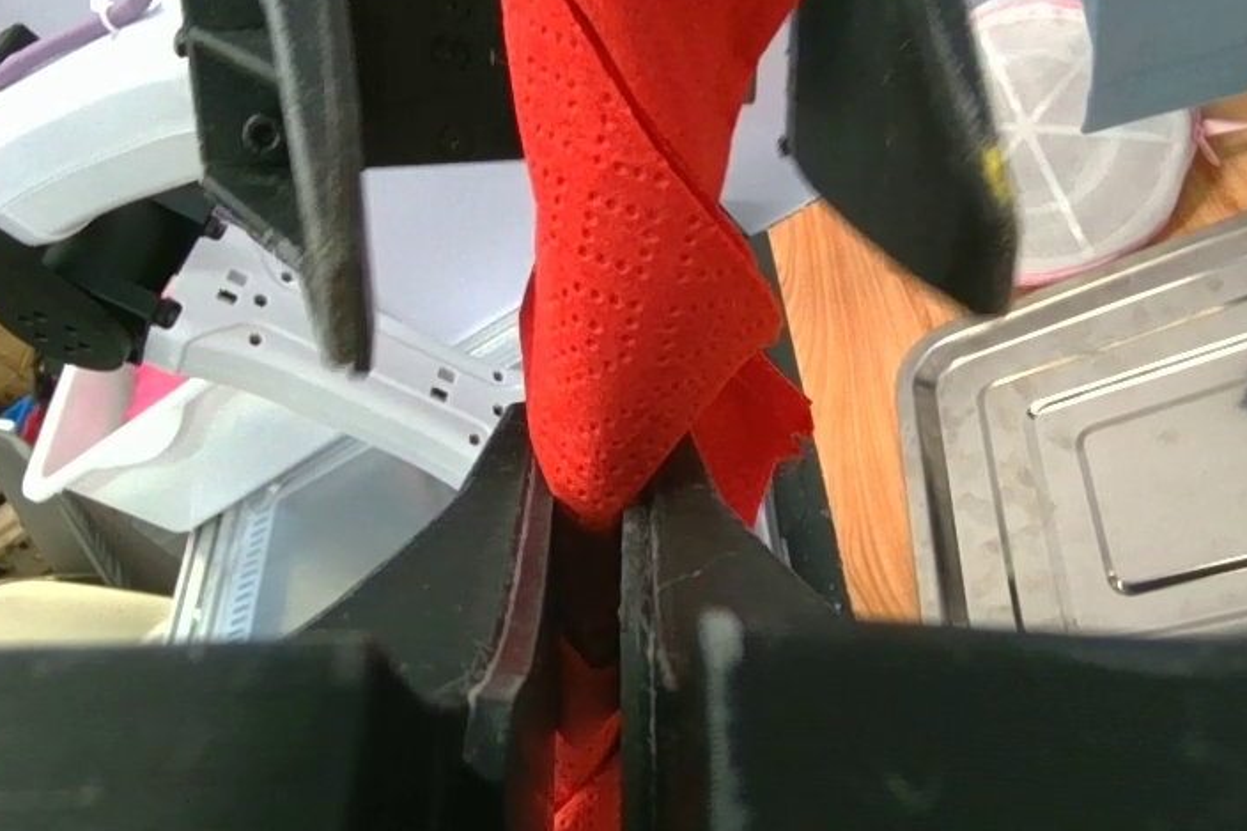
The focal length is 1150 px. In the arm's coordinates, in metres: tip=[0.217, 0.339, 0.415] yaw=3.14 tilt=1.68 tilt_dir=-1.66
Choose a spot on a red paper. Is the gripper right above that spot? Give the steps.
Red paper: pixel (666, 69)
Spot straight below the gripper: (580, 433)
Gap right in the image ≈ 0.041 m
Gap up in the image ≈ -0.004 m
Image right, in the arm's axes = (cos(yaw), sin(yaw)) = (cos(3.14), sin(3.14)) = (-1.000, 0.002)
Image up, in the arm's axes = (-sin(yaw), cos(yaw)) = (-0.002, -1.000)
Move = gap right × image right + gap up × image up = 0.041 × (-1.000, 0.002) + (-0.004) × (-0.002, -1.000) = (-0.041, 0.004) m
New position = tip + move = (0.217, 0.339) + (-0.041, 0.004) = (0.176, 0.343) m
Length of the move = √((-0.041)² + 0.004²) = 0.041 m
Lined up (within 0.02 m)? 0.041 ≥ 0.02, so no
